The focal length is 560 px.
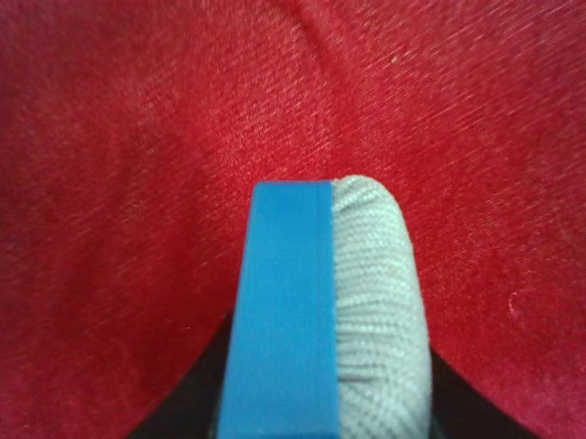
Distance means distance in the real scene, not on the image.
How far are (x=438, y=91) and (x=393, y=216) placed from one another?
0.284ft

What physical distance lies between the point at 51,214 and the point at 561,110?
0.567ft

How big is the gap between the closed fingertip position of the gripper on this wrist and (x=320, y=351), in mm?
41

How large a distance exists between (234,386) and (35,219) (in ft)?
0.491

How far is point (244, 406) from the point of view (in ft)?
0.250

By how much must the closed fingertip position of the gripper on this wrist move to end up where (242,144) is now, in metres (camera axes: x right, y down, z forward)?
(-0.022, -0.053, 0.066)

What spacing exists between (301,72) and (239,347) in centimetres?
11.7

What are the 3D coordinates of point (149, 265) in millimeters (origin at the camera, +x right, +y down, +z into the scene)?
(-52, 16, 200)

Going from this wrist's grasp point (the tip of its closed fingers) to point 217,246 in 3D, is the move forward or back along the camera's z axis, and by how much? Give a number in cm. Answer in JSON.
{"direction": "forward", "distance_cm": 7.6}

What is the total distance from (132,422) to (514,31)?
0.632ft

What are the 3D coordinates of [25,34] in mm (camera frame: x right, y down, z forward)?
(-89, -61, 184)

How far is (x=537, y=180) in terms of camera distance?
0.179 meters

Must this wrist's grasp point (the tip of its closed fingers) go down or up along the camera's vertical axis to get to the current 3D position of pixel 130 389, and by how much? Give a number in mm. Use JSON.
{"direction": "down", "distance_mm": 36}

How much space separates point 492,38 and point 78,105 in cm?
13.4

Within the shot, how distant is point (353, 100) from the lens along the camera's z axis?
0.179 metres

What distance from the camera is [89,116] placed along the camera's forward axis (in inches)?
7.43

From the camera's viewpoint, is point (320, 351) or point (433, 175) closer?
point (320, 351)

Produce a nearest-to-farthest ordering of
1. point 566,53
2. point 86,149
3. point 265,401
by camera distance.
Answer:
point 265,401
point 566,53
point 86,149

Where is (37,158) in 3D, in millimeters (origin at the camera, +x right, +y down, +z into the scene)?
(-89, -21, 194)

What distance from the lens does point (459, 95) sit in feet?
0.576

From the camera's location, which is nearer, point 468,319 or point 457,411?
point 457,411

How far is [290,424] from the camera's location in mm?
73

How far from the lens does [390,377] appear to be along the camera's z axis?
0.265 ft

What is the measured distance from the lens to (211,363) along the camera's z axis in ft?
0.307

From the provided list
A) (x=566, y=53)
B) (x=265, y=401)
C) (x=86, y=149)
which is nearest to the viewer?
(x=265, y=401)

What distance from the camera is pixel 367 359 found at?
3.24 inches
